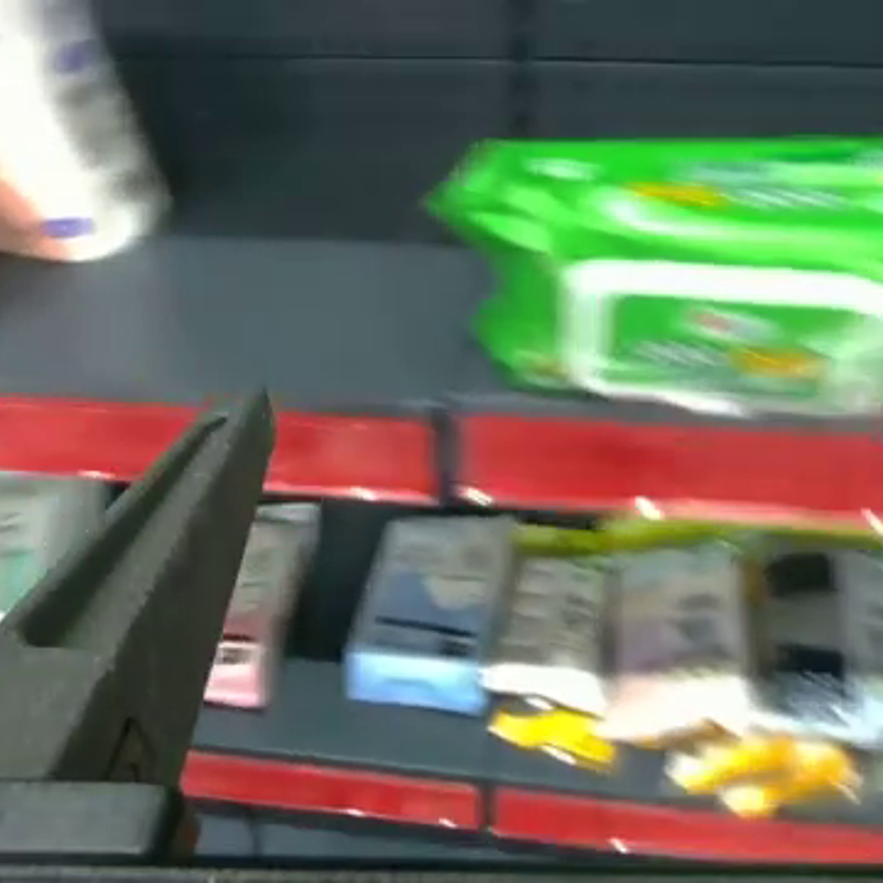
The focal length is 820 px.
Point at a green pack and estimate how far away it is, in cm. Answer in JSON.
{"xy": [744, 278], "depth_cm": 28.2}
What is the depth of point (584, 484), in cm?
35.7
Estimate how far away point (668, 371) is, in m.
0.321
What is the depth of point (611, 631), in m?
0.697
